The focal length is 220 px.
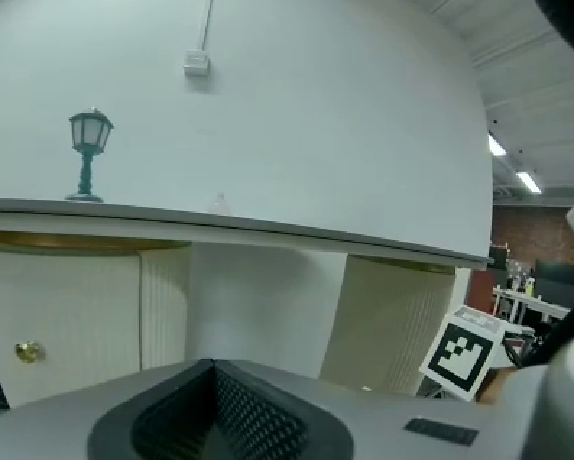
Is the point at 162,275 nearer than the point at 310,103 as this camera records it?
Yes

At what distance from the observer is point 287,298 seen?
0.82 m

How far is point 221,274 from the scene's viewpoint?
72.8 centimetres

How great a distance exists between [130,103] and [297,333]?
1.09 metres

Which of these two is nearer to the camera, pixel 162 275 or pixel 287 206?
pixel 162 275

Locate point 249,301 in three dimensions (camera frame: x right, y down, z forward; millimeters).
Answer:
(-129, 263, 769)

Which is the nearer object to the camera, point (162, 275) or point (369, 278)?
point (162, 275)

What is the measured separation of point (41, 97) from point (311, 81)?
1106 mm

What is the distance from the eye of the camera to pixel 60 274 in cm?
13.8

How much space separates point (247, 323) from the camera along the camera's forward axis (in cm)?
77.1

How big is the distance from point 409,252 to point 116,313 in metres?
0.41

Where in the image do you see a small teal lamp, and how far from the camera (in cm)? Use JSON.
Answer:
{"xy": [90, 151], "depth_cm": 26.8}

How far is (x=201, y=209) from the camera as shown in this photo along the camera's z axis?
703 millimetres

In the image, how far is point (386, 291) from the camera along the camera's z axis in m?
0.47

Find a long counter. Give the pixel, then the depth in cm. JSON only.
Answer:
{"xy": [193, 222], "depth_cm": 17.4}

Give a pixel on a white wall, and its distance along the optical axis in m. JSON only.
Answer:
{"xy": [310, 129], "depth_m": 0.845}

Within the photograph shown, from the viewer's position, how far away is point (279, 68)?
2.613ft

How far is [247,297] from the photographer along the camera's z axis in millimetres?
766

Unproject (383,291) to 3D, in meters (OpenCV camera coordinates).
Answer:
(0.216, 0.128, 0.477)

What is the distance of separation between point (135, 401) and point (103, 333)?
0.21 m
